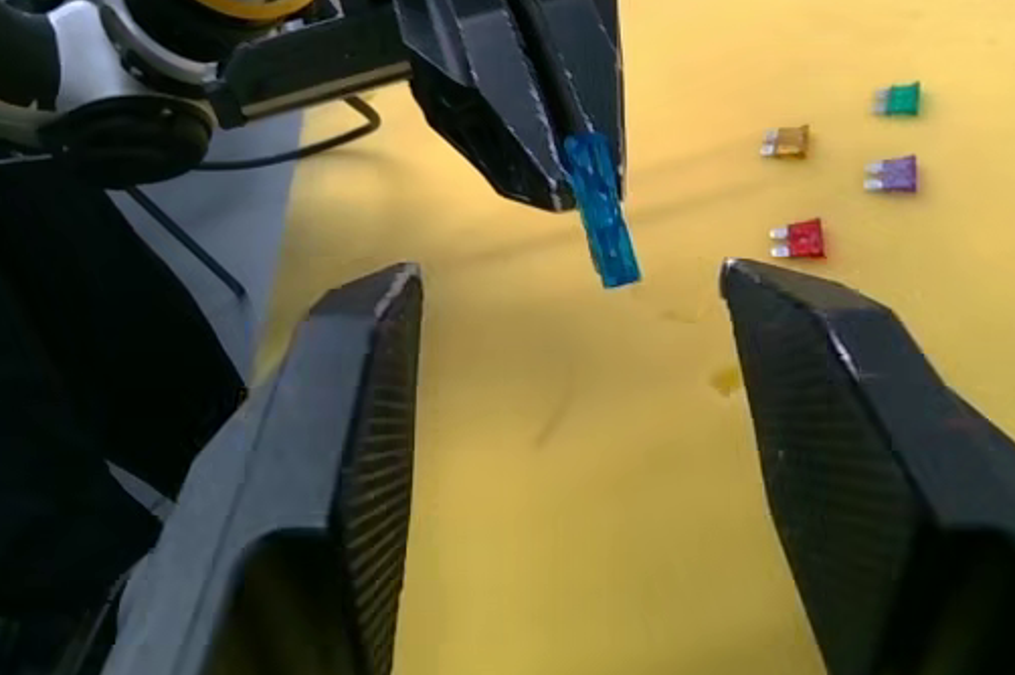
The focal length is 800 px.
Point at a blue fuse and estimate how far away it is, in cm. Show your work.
Pixel: (591, 164)
Opposite edges: (582, 135), (620, 286)
Apparent span = sqrt((620 - 582)**2 + (286 - 135)**2) = 156 px
Actual span ~ 2.0 cm
Depth = focal length * actual span / apparent span = 800 * 2.0 / 156 = 10.3 cm
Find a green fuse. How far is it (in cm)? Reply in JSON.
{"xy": [900, 102], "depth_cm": 33.8}
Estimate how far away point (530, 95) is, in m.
0.112
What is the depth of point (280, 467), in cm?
6.1
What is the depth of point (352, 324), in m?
0.073
